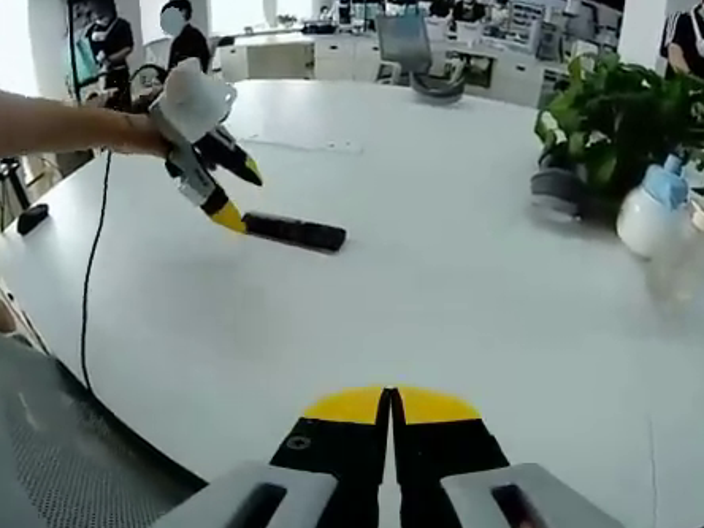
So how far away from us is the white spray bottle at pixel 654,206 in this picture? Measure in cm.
Around 33.1 centimeters
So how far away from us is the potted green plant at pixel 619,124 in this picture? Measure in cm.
Around 35.7 centimeters
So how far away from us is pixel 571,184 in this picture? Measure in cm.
Around 42.1 centimeters
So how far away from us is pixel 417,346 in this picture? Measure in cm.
Around 31.2 centimeters
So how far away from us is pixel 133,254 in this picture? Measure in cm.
Around 42.2 centimeters
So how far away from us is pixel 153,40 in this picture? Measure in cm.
Around 256.4 centimeters
